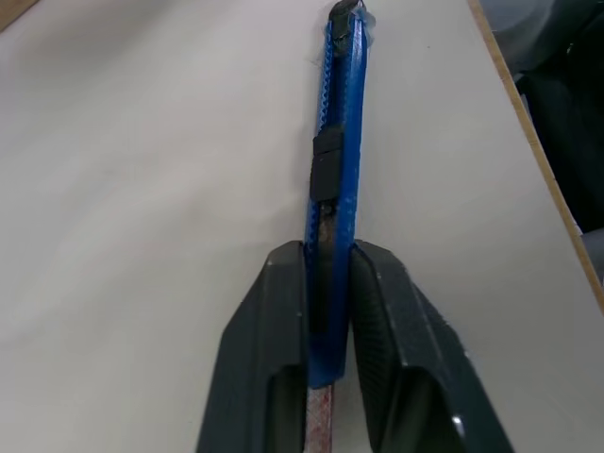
- the depth at point [353, 371]? Measure in millimeters. Reply in plain English.
- Around 86 millimetres.
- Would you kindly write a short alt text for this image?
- Black gripper fingers around a blue cutter over a white tabletop.
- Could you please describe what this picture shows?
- A dark two-fingered gripper is positioned around a slim blue cutter with black parts, above a plain white surface with a brown edge.
- how far away is the blue cutter near [334, 142] from point [353, 371]
Measure in millimeters. Reply in plain English.
- About 58 millimetres, straight-line.
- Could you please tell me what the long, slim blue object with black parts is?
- A utility cutter
- Checking: how far is point [474, 13] from my camera right now? Measure in millimeters. Reply in plain English.
- 116 millimetres, roughly.
- Tell me how far into the scene the blue cutter near [334, 142] sits, measured from the camera. Measure in millimeters. Reply in plain English.
- It's about 100 millimetres away.
